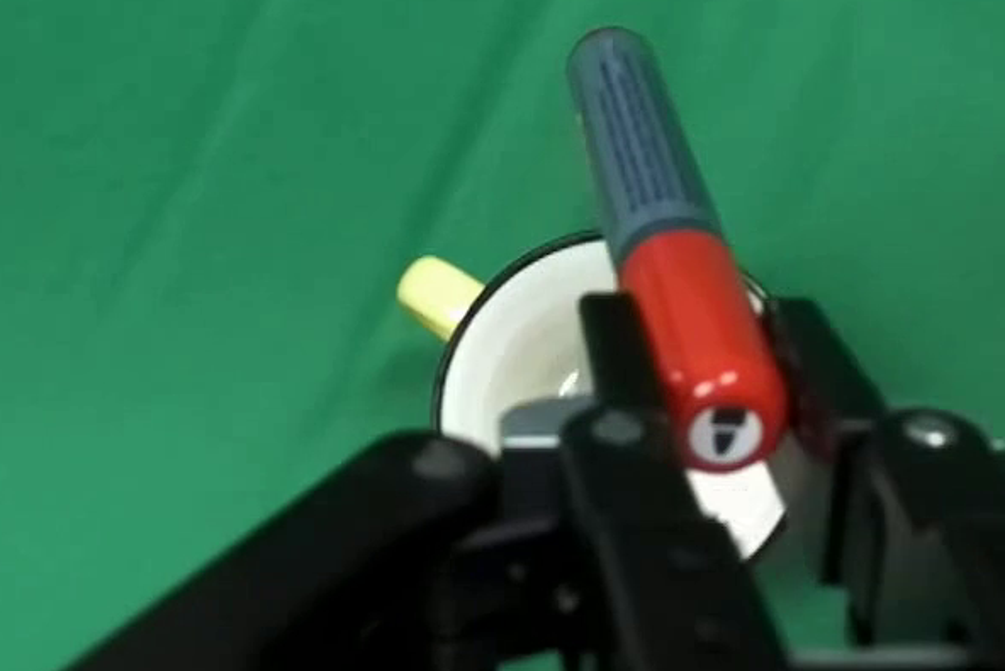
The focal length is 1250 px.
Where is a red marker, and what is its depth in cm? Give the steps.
Position in the image: (676, 264)
Opposite edges: (617, 267), (718, 231)
Size in the image = sqrt((718 - 617)^2 + (267 - 231)^2) = 107 px
Real size: about 1.5 cm
Distance = focal length * real size / size in the image = 1250 * 1.5 / 107 = 17.5 cm
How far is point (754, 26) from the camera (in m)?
0.42
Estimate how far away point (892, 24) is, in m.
0.41
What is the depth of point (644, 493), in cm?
11.5
